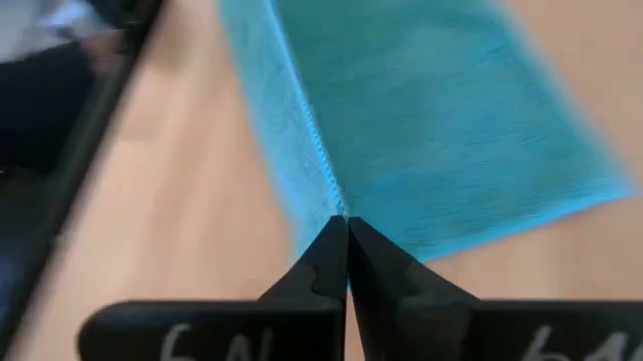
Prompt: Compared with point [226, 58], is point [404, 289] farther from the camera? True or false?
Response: false

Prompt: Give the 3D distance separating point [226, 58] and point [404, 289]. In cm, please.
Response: 27.1

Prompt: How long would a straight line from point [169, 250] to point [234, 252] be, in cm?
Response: 5.1

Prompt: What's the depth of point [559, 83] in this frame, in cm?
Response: 20.9

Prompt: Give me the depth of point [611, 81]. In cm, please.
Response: 20.2

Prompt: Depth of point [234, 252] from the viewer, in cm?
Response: 22.1

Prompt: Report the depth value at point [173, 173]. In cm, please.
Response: 25.3

